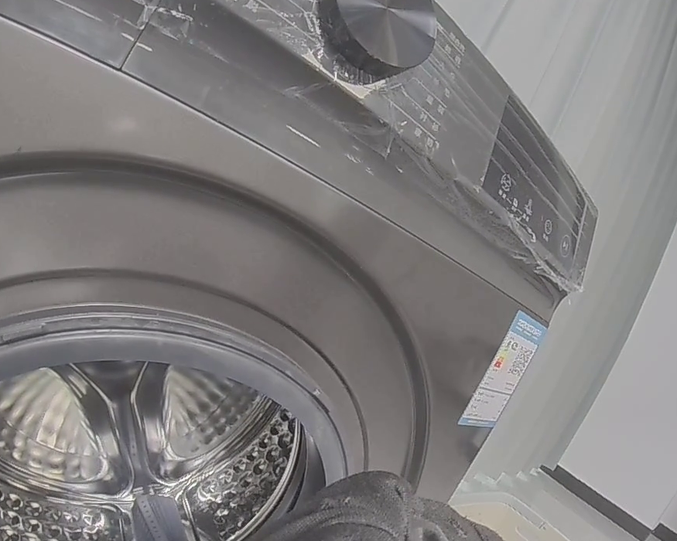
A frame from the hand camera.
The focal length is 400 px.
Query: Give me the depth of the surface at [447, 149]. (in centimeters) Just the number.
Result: 21.3
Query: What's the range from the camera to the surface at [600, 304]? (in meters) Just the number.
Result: 1.638
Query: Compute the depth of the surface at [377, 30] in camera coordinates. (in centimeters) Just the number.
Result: 16.3
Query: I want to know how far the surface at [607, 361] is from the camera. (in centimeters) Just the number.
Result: 195.0
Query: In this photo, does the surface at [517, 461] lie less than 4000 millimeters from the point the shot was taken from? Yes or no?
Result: yes
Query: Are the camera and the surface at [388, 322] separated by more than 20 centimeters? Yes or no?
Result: yes
